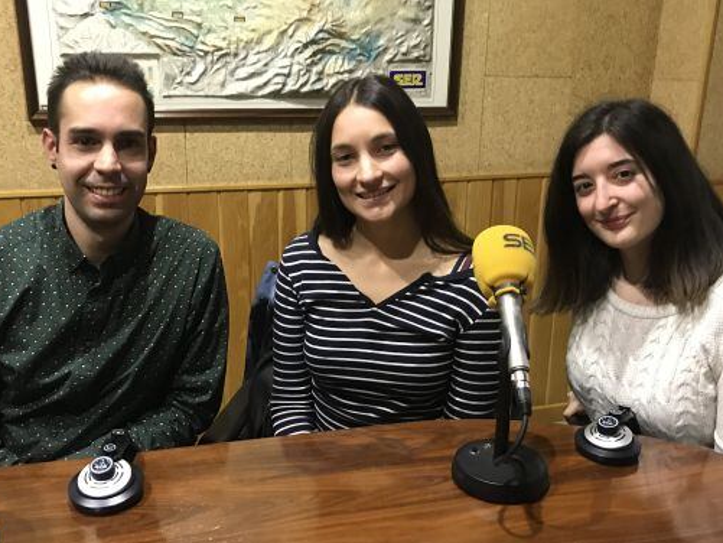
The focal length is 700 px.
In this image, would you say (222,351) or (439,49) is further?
(439,49)

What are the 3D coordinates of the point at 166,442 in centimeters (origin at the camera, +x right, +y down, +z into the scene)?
(-46, 40, 164)

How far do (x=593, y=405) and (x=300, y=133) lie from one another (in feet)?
4.78

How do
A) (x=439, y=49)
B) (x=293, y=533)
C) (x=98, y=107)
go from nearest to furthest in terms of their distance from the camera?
(x=293, y=533), (x=98, y=107), (x=439, y=49)

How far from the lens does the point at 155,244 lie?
169 centimetres

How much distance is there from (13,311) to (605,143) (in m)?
1.37

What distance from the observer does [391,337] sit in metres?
1.66

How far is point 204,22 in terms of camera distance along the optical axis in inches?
93.9

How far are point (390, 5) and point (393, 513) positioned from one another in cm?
198

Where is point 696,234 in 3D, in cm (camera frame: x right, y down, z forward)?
(73, -8, 156)

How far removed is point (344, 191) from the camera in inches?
65.9

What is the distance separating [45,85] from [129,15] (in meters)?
0.36

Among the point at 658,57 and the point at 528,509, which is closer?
the point at 528,509

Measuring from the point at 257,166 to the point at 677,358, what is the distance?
162 cm

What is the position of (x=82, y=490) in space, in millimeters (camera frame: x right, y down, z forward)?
(-432, 339, 1080)

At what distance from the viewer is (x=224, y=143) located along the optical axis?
8.34ft

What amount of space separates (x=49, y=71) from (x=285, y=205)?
918 mm

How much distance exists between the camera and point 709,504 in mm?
1114

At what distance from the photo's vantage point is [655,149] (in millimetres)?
1520

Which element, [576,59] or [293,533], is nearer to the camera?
[293,533]

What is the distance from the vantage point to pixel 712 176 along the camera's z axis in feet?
9.42

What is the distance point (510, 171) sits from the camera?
9.51 feet

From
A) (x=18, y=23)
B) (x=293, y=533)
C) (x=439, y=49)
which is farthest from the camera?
(x=439, y=49)
